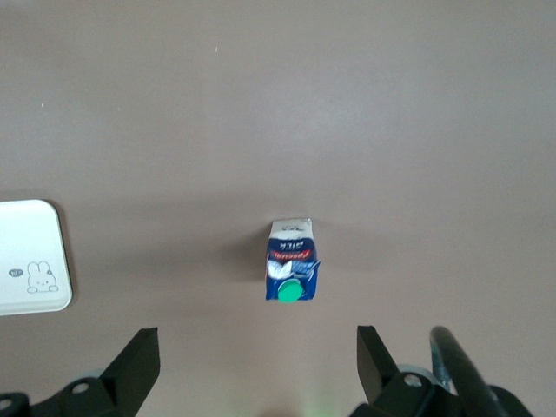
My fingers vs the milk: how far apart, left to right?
1.2 in to the right
